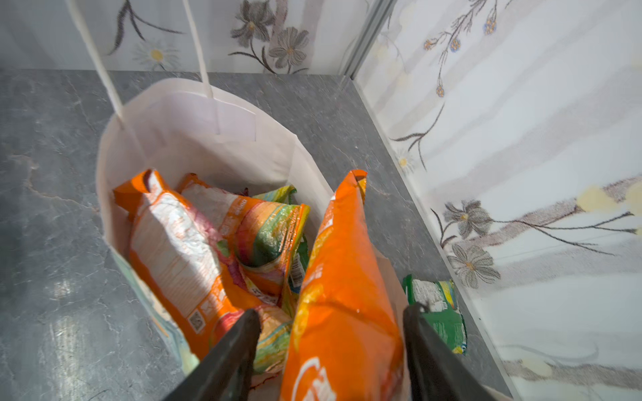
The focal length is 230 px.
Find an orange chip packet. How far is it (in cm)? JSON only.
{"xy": [181, 259], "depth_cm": 13.6}
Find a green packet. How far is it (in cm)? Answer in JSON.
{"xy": [435, 294], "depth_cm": 44.6}
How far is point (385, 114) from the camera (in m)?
0.640
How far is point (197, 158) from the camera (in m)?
0.219
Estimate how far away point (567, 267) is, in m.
0.393
